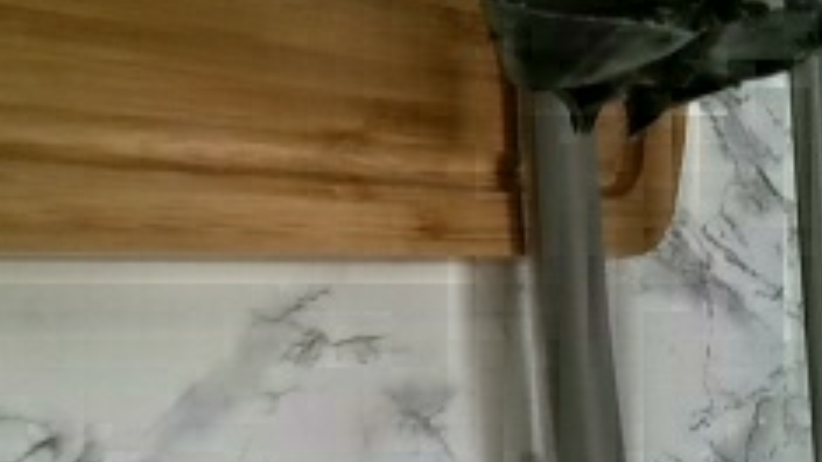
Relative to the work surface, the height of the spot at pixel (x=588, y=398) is 3.7cm.
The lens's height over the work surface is 20.2cm.
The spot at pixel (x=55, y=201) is 1.7cm above the work surface.
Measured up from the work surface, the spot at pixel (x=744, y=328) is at 0.0cm.
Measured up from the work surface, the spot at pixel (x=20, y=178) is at 1.7cm.
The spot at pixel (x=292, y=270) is 0.0cm above the work surface.
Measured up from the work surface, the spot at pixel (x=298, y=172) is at 1.8cm.
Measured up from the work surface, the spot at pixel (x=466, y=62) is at 1.9cm.
